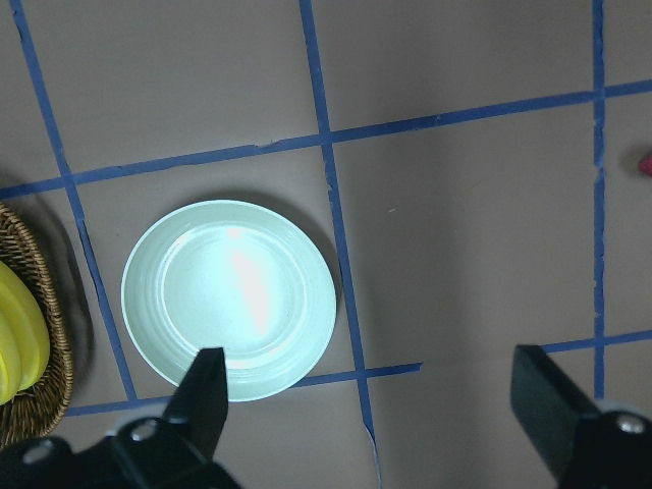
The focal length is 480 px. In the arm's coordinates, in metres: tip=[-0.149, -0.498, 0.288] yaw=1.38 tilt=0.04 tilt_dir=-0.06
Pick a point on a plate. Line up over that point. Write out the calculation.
Plate: pixel (225, 274)
Spot straight below the gripper: (351, 210)
Offset right in the image ≈ -0.120 m
Offset up in the image ≈ -0.059 m
Image right, in the arm's axes = (cos(yaw), sin(yaw)) = (cos(1.38), sin(1.38)) = (0.190, 0.982)
Image up, in the arm's axes = (-sin(yaw), cos(yaw)) = (-0.982, 0.190)
Move = offset right * image right + offset up * image up = -0.120 * (0.190, 0.982) + (-0.059) * (-0.982, 0.190) = (0.035, -0.129) m
Target = tip + move = (-0.149, -0.498) + (0.035, -0.129) = (-0.114, -0.627) m
Length of the move = sqrt(0.035^2 + (-0.129)^2) = 0.134 m
Lined up before the move (within 0.02 m)? 0.134 >= 0.02, so no
